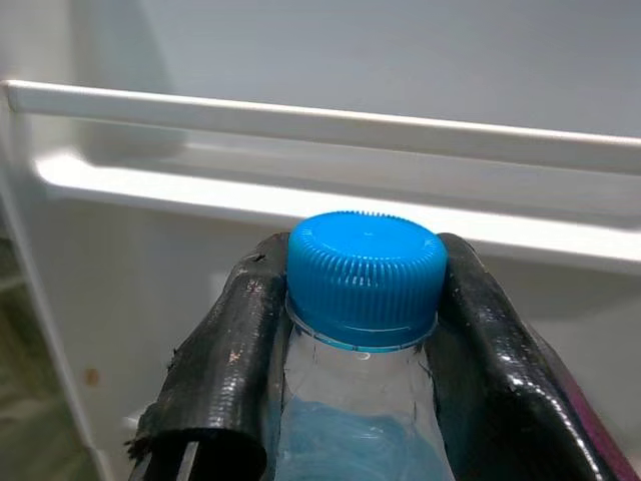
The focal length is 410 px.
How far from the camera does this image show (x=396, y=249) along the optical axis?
0.229ft

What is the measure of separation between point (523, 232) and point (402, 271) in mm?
119

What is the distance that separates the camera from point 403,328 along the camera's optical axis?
0.069 meters

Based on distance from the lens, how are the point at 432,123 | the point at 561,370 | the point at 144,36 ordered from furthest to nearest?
the point at 144,36 > the point at 432,123 > the point at 561,370

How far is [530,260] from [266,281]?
129 millimetres

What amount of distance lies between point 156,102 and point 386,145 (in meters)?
0.103

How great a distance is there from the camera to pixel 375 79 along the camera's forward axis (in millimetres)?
199

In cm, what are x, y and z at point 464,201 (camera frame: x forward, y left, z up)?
(17.5, -6.3, 1.5)

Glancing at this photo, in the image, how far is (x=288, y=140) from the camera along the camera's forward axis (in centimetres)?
18.6

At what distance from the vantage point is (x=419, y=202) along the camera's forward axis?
17.5 centimetres

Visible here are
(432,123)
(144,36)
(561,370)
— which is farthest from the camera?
(144,36)

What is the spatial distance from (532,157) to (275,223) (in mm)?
108

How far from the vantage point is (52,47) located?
0.210 m

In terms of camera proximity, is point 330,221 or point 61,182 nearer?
point 330,221

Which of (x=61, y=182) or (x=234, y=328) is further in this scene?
(x=61, y=182)

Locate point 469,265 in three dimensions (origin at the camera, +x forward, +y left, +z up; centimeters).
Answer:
(7.7, -2.8, -0.5)

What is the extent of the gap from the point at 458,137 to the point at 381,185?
1.57 inches

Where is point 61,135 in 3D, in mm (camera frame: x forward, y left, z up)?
(206, 131, 51)

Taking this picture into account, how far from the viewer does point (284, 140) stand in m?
0.187

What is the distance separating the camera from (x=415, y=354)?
7.8 centimetres

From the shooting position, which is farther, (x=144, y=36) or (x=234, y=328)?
(x=144, y=36)

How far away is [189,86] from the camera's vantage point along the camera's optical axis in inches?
8.98

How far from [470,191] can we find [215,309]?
140mm
